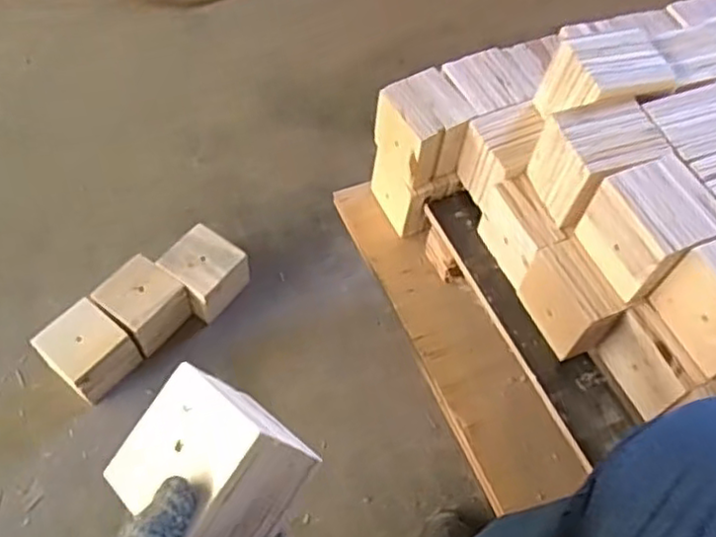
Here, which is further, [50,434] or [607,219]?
[50,434]

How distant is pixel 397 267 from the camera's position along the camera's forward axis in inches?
33.77

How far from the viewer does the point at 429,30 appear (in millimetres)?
1327

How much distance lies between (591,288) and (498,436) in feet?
0.640

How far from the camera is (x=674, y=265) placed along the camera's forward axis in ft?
1.987

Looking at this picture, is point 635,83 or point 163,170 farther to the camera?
point 163,170

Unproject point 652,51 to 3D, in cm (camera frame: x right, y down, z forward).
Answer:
(30.2, -22.3, 70.4)

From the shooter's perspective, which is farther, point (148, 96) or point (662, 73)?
point (148, 96)

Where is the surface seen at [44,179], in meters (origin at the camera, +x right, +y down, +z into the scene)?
(-0.534, -0.152, 1.132)

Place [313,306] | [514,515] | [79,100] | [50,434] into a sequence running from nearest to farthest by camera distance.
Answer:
[514,515]
[50,434]
[313,306]
[79,100]

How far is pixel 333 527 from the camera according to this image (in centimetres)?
82.6

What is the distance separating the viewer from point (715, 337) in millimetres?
606

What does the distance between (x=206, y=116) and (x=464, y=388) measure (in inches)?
29.43

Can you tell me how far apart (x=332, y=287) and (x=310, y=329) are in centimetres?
7.5

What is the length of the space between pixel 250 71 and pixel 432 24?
371 millimetres

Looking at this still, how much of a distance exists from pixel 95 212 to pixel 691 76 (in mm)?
860

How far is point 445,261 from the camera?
813 millimetres

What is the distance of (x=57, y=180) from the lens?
1.133 m

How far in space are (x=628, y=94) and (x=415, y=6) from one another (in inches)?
29.95

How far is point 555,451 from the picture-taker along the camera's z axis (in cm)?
73.0

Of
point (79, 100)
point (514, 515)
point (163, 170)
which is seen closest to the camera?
point (514, 515)

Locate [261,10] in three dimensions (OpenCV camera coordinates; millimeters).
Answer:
(-201, -535, 1392)

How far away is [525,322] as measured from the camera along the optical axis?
74.7cm
